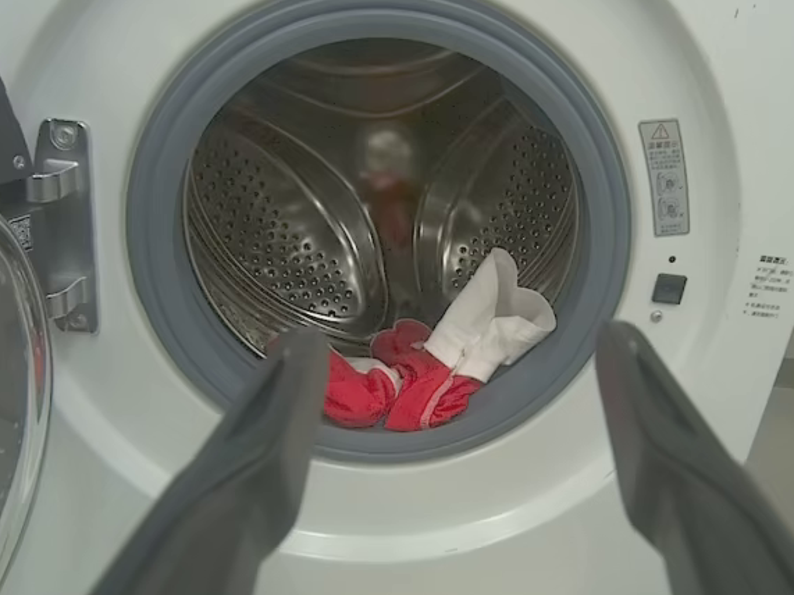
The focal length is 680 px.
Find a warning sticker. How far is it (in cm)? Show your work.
Position in the image: (663, 152)
Opposite edges: (658, 120), (675, 233)
Span in the image = sqrt((675 - 658)^2 + (233 - 120)^2) = 114 px
True span ≈ 8.0 cm
Depth = focal length * true span / span in the image = 680 * 8.0 / 114 = 47.7 cm
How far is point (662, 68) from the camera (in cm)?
42.9
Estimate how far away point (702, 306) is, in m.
0.49
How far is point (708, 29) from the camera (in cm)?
40.7
